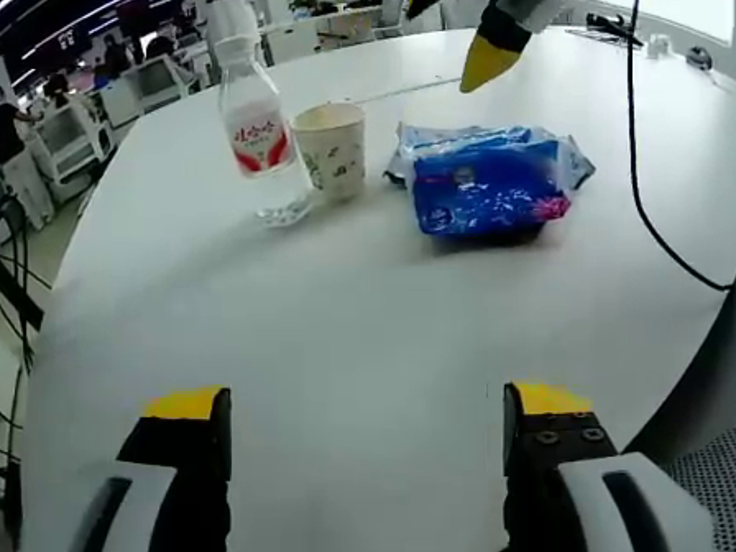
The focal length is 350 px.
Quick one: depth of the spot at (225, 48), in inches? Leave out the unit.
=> 8.0
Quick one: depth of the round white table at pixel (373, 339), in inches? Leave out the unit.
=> 8.8
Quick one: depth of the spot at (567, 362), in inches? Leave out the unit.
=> 7.4
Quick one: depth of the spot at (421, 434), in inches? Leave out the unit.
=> 7.0
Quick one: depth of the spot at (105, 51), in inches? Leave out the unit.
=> 102.1
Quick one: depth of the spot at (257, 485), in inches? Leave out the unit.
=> 6.5
